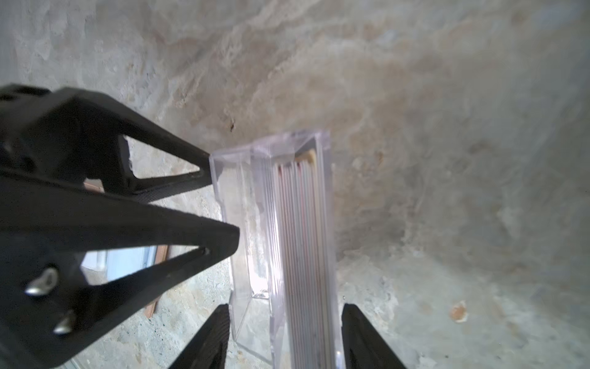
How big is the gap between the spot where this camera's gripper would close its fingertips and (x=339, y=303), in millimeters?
61

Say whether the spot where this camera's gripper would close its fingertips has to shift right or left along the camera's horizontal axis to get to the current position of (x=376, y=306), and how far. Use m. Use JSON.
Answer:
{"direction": "right", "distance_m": 0.059}

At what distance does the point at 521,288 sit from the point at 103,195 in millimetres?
182

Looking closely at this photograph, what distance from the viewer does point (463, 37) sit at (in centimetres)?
9.7

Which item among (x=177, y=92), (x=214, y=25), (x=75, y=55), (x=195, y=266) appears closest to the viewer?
(x=195, y=266)

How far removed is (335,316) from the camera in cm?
8.1

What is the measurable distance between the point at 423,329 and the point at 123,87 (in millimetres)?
303

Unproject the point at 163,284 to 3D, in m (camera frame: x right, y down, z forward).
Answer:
(-0.051, 0.033, 0.087)

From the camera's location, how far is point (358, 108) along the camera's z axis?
119 millimetres

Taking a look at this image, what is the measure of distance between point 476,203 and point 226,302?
0.613 ft

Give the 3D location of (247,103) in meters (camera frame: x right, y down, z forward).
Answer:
(-0.027, -0.064, 0.147)

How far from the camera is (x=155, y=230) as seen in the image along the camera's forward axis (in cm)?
7.2

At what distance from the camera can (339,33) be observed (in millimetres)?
117

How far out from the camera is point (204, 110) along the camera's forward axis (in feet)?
0.54

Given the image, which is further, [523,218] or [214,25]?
[214,25]

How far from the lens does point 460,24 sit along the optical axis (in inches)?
3.80

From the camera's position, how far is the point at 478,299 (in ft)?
0.35

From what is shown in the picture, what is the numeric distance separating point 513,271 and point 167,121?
0.817 ft

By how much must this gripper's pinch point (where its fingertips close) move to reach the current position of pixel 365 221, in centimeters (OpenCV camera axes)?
(5.0, -3.7, 3.2)

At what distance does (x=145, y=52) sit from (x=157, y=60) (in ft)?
0.05

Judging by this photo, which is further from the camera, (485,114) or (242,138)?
(242,138)

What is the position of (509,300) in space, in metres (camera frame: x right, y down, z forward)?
(0.112, 0.047, 0.103)

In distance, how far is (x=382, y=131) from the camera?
11.6 centimetres

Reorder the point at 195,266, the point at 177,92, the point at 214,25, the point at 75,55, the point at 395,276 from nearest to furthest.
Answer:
the point at 195,266
the point at 395,276
the point at 214,25
the point at 177,92
the point at 75,55

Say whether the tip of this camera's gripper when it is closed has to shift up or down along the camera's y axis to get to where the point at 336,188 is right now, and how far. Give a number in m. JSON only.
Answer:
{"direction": "up", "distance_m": 0.057}

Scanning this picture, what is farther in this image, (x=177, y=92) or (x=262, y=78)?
(x=177, y=92)

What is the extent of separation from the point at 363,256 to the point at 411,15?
0.404 ft
